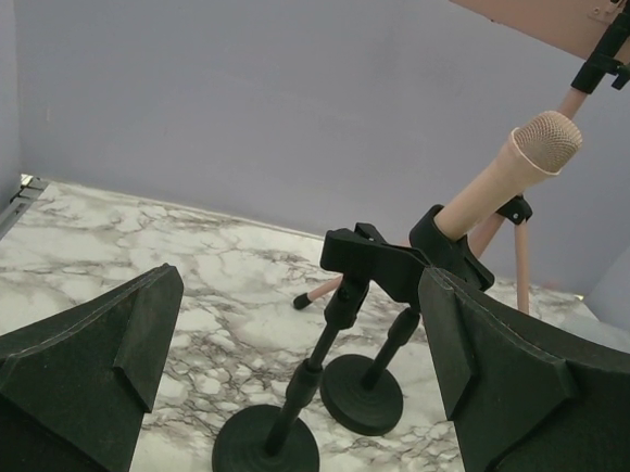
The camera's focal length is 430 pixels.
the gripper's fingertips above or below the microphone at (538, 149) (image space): Below
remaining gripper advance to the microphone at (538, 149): 17 centimeters
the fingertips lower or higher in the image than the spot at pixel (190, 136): Lower
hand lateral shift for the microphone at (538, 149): Right by 17 centimeters
